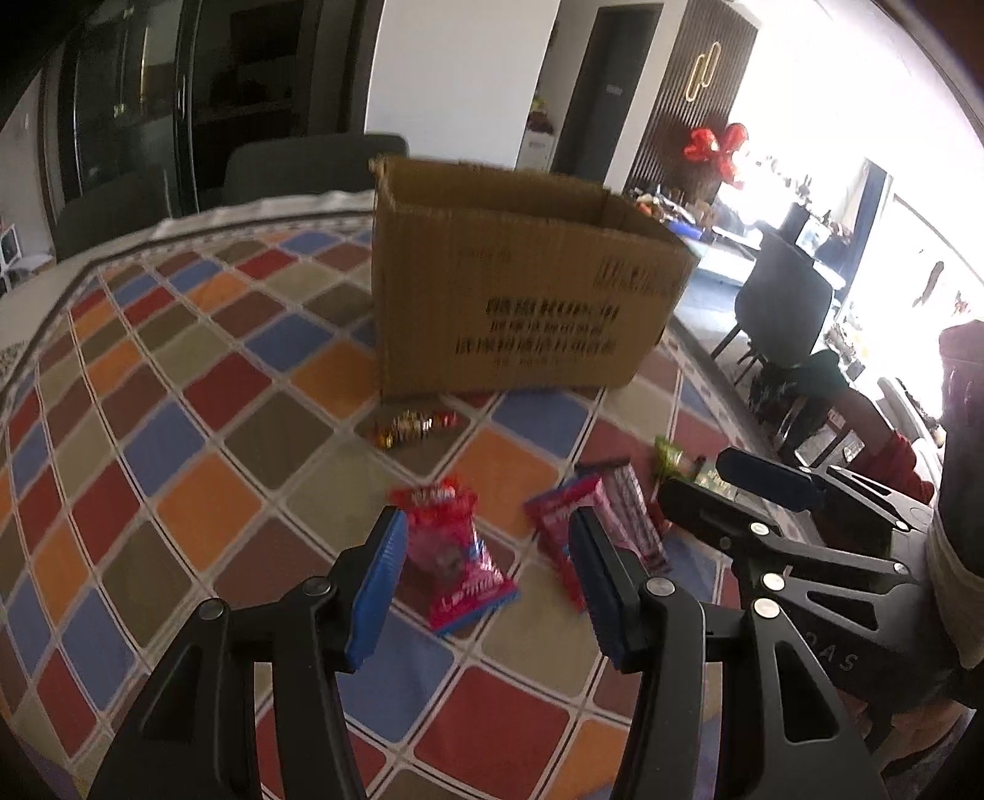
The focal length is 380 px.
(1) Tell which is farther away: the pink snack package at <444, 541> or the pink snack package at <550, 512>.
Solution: That's the pink snack package at <550, 512>.
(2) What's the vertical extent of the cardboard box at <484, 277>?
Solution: Its top is 6 inches up.
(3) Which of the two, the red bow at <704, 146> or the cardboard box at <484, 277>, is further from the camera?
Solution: The red bow is more distant.
